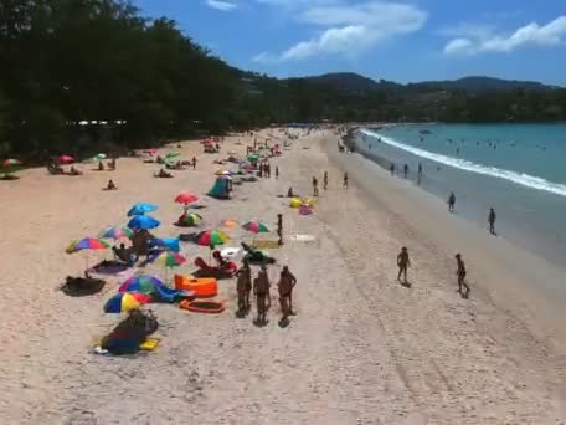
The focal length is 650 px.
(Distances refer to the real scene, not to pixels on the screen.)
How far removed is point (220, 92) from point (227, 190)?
50615mm

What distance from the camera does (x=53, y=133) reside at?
42.3 m

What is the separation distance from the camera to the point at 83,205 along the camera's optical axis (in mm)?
26737

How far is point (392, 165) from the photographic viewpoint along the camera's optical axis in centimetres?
5701

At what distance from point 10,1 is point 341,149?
41764 mm

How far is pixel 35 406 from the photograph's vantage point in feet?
32.9

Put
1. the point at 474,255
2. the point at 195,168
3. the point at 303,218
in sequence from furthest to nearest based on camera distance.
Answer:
the point at 195,168
the point at 303,218
the point at 474,255

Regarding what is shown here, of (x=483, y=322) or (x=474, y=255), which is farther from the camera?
(x=474, y=255)

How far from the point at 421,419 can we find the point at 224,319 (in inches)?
214

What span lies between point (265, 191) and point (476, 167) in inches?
1223

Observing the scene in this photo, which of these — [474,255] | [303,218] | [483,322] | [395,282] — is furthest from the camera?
[303,218]

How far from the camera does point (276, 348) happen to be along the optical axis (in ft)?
41.7

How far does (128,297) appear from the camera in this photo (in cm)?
1373

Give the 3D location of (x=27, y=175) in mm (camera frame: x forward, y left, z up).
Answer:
(34760, 13433, 1930)

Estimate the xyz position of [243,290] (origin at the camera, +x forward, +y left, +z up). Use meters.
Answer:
(14.65, 0.88, -1.75)

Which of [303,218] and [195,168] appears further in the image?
[195,168]

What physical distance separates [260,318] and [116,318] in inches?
119

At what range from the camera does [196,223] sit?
2354cm

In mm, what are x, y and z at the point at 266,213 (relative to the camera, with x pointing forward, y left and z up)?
(27360, 700, -27)

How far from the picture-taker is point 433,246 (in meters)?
22.8

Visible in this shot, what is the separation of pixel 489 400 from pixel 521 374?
4.64 ft

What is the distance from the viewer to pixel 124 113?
5638 cm

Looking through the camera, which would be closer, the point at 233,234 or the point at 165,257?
the point at 165,257
